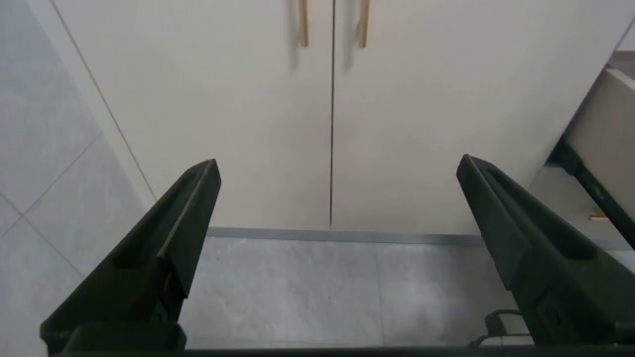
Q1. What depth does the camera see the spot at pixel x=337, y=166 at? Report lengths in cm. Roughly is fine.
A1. 62

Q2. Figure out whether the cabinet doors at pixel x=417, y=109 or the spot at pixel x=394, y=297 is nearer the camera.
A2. cabinet doors at pixel x=417, y=109

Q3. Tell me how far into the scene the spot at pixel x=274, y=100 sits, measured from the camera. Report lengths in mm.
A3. 527

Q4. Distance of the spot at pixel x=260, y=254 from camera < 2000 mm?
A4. Yes.

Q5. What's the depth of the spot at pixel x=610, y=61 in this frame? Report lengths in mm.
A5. 475

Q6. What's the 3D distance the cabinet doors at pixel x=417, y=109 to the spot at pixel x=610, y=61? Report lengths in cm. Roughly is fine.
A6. 29

